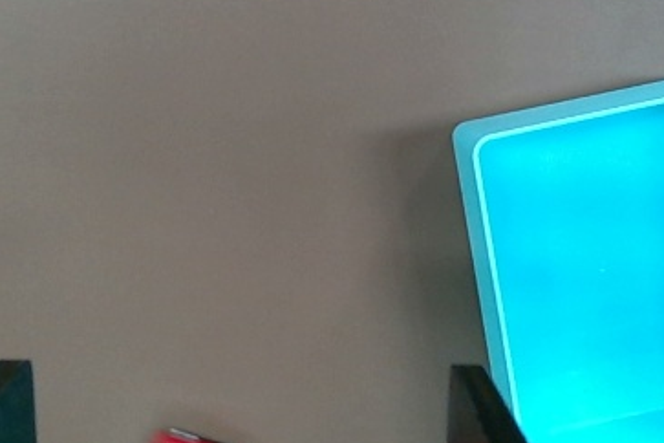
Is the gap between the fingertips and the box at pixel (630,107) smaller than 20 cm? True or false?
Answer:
false
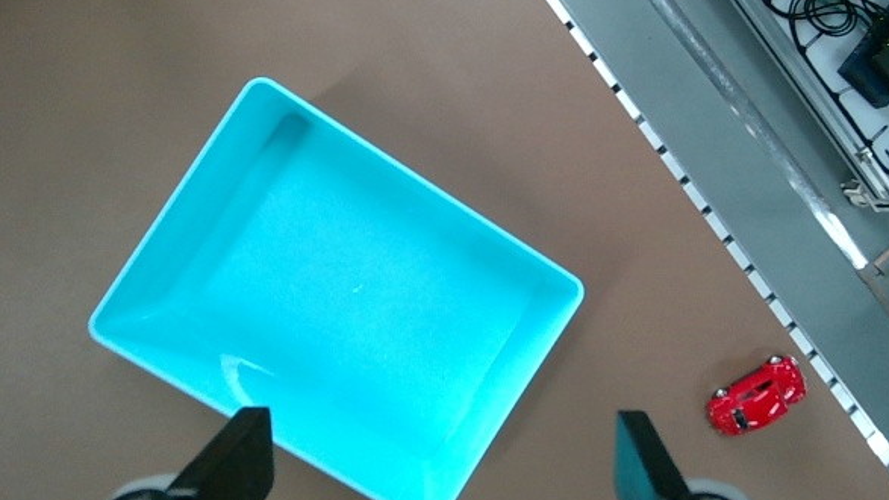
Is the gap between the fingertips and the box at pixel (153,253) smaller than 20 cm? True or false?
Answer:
false
